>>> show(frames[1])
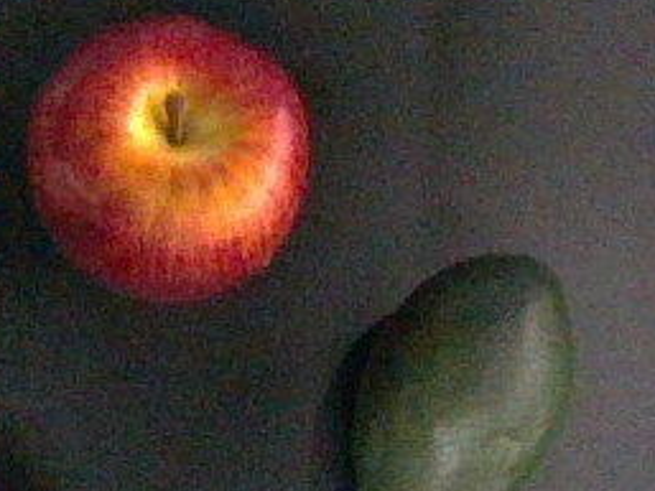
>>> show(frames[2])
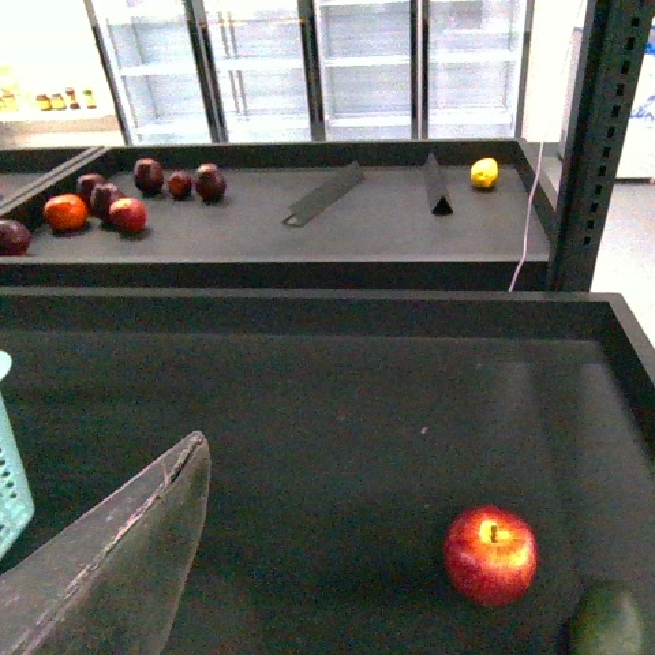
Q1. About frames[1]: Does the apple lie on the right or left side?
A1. Left.

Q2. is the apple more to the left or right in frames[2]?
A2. Right.

